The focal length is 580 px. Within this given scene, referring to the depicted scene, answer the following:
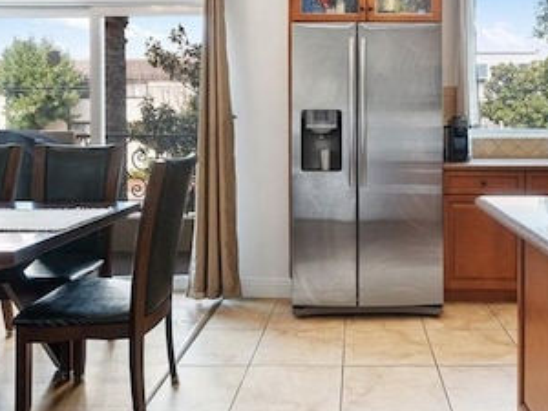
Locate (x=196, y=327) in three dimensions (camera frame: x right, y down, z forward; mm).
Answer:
(-428, 693, 3595)

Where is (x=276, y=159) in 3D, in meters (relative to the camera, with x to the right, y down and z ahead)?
(0.03, -0.32, 4.05)

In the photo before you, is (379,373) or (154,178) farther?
(379,373)

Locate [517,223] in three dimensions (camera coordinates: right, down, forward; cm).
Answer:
(68, 5, 156)

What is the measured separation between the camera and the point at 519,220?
1.59 meters

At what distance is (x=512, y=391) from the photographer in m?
2.56

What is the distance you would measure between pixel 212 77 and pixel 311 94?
719 mm

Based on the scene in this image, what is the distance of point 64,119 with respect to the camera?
436 centimetres

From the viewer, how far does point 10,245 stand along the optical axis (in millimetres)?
2043

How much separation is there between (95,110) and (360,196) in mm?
2003

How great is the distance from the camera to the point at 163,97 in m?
4.23

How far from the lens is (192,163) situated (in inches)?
97.3

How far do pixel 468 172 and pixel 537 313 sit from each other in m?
1.85

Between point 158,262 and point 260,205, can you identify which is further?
point 260,205

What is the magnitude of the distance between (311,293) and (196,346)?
0.76 metres

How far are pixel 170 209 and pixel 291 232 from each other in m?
1.39

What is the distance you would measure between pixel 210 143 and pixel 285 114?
1.79ft

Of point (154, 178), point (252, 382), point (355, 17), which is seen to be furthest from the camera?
point (355, 17)

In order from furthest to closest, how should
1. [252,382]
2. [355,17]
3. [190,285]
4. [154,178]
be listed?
1. [190,285]
2. [355,17]
3. [252,382]
4. [154,178]

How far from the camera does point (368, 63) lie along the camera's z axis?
11.2ft

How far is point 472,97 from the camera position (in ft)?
13.1

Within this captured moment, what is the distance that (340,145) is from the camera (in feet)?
11.6

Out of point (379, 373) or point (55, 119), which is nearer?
point (379, 373)
